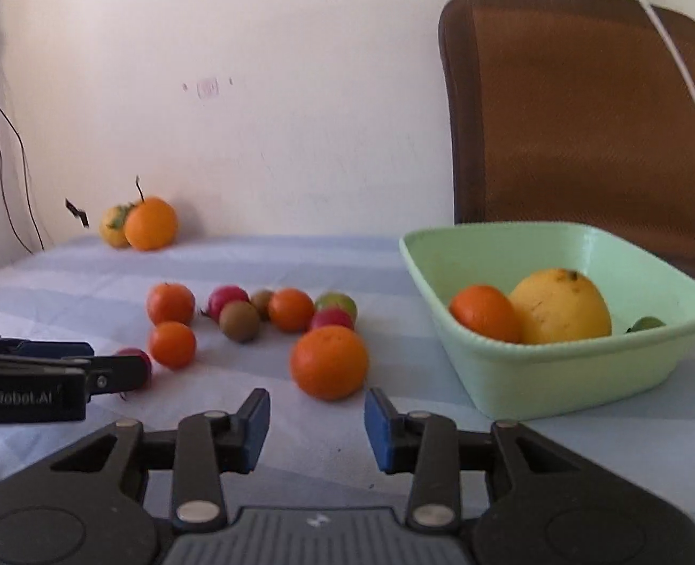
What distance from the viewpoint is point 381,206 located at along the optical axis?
0.501 m

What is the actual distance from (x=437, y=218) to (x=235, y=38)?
36.0 centimetres

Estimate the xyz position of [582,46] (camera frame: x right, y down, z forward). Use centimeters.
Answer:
(26.4, -26.1, 32.6)

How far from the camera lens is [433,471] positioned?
0.228 ft

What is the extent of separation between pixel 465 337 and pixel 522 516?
0.333 feet

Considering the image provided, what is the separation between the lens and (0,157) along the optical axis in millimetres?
606

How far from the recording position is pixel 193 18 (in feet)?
1.467

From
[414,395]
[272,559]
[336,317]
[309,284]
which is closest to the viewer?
[272,559]

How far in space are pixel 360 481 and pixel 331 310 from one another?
0.114 m

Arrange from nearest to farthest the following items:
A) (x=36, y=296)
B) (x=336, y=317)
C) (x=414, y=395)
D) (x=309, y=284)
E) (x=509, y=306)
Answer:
(x=509, y=306) → (x=414, y=395) → (x=336, y=317) → (x=309, y=284) → (x=36, y=296)

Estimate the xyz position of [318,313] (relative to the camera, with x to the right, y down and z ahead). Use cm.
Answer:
(-1.7, 1.9, 24.3)

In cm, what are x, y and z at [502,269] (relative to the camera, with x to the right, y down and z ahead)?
(12.3, -1.1, 29.9)

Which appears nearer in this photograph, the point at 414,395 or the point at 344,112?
the point at 414,395

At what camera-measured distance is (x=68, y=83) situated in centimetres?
53.7

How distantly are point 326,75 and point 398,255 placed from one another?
24.0 cm

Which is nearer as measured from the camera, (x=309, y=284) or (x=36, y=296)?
(x=309, y=284)

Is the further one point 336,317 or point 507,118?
point 507,118

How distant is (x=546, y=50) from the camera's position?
343mm

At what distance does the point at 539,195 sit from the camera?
16.51 inches

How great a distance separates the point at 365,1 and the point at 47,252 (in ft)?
2.192

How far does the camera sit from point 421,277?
20.5 cm

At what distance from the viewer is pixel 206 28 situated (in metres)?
0.451

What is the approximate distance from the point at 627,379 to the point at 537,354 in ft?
0.248
